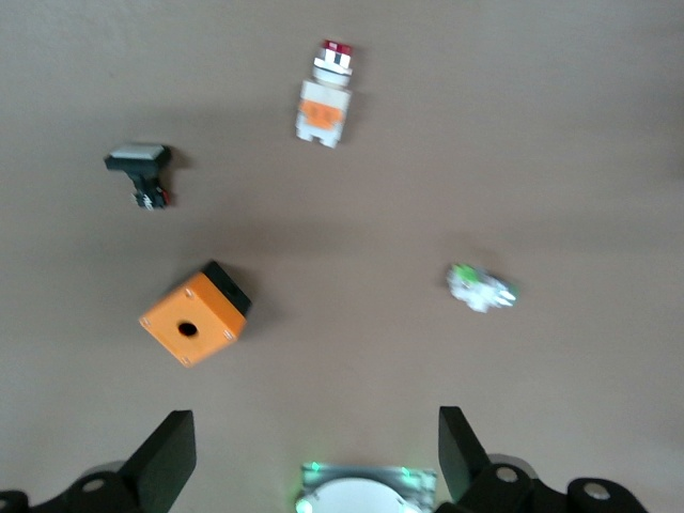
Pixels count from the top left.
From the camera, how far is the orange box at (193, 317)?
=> Approximately 0.418m.
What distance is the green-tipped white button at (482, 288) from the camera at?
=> Estimated at 0.409m.
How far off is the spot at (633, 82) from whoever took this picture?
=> Roughly 0.346m from the viewpoint.
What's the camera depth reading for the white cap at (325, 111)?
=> Depth: 0.348m.
